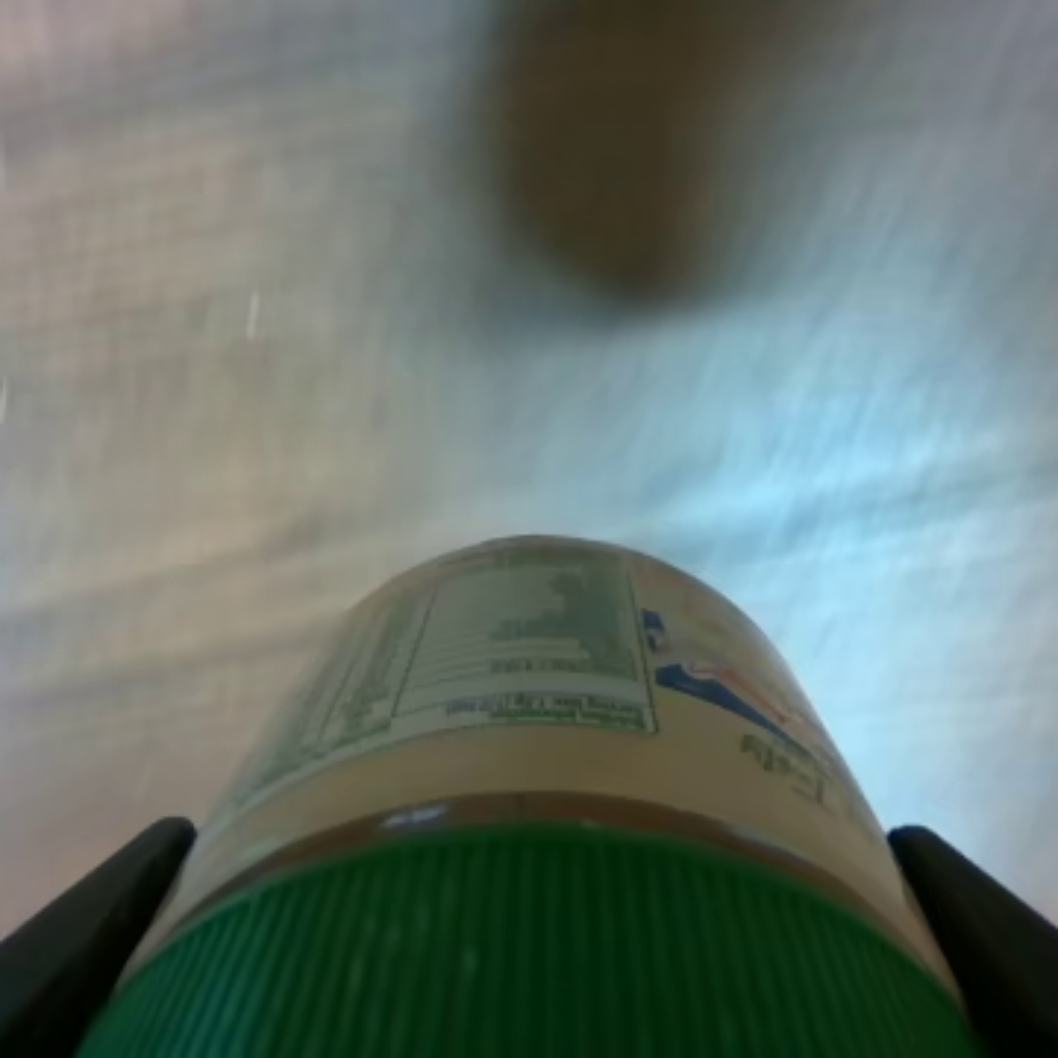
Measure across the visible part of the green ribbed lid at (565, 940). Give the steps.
Real size: about 5.0 cm
Edges: (171, 940), (886, 940)
Size in pixels = 886 - 171 = 715 px
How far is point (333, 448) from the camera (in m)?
0.184
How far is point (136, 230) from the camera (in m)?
0.161
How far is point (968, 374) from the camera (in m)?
0.157
